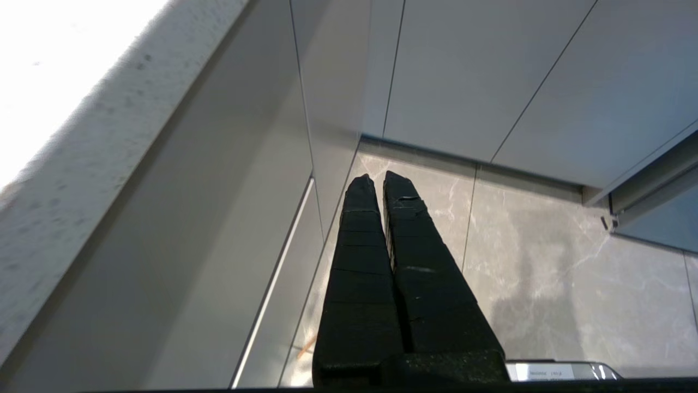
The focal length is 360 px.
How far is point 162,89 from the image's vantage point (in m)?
0.161

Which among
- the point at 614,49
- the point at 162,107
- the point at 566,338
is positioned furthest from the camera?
the point at 566,338

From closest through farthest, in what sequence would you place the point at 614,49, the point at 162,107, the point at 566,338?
the point at 162,107
the point at 614,49
the point at 566,338

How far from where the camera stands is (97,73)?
0.427 feet

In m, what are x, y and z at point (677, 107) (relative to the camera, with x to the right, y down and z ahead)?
(0.679, -0.190, 0.716)

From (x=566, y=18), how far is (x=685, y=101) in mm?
319

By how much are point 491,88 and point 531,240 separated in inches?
18.52

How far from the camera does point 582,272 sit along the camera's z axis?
968mm

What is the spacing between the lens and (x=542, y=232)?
3.343ft

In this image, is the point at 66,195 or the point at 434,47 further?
the point at 434,47

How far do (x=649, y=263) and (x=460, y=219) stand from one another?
0.535m

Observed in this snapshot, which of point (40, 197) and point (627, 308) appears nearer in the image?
point (40, 197)

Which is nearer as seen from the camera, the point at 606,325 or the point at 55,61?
the point at 55,61

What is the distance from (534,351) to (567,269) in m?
0.250

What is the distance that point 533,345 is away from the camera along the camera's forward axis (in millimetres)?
889

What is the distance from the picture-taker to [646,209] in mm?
896

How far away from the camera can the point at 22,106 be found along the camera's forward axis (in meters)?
0.121

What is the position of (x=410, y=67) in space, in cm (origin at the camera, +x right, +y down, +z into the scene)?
(14.8, -30.4, 80.9)

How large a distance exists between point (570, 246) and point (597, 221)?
0.132 metres

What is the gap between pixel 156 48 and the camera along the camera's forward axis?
0.495ft

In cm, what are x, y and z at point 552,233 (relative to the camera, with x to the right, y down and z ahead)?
(59.8, 9.7, 101.8)

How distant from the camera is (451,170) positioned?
110.5 centimetres

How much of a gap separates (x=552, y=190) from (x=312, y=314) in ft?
2.645
